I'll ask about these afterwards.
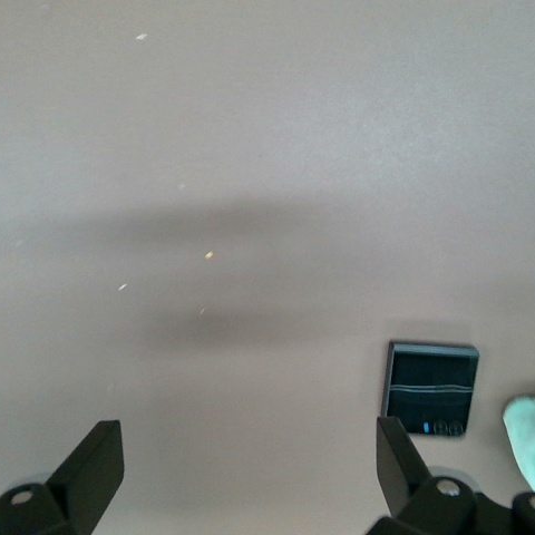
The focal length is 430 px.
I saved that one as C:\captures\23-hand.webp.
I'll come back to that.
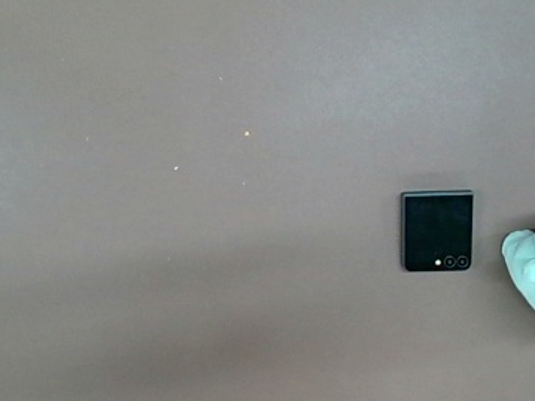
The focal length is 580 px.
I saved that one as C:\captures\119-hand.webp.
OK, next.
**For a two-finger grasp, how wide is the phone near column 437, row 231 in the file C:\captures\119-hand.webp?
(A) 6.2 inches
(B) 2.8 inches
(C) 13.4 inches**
(B)

